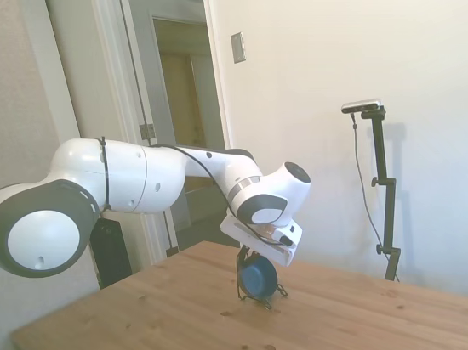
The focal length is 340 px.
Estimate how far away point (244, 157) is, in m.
0.724
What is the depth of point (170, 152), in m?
0.551
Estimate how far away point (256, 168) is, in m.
0.715
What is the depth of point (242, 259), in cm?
88.5
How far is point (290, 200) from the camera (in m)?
0.707
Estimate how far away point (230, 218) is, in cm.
82.1
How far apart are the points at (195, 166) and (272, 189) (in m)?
0.159
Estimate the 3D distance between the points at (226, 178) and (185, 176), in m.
0.161
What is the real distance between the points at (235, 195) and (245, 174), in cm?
5.0
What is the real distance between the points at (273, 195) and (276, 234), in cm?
12.9
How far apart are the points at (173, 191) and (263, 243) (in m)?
0.356
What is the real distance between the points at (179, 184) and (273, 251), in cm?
36.8
